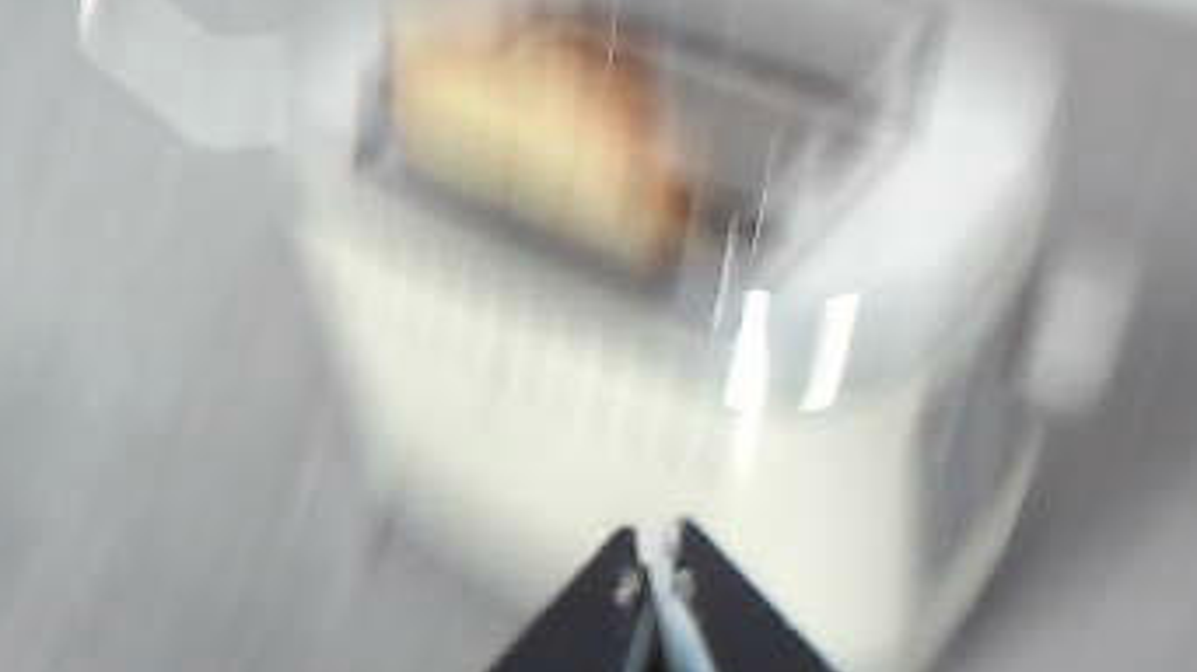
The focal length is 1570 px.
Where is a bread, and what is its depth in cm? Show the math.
Position in the image: (516, 110)
Edges: (505, 209), (587, 31)
Size in pixels = √((587 - 505)² + (209 - 31)²) = 196 px
Real size ≈ 5.9 cm
Distance = focal length · real size / size in pixels = 1570 · 5.9 / 196 = 47.3 cm
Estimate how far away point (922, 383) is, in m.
0.451
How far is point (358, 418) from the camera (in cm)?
66.0
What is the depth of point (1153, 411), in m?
0.610
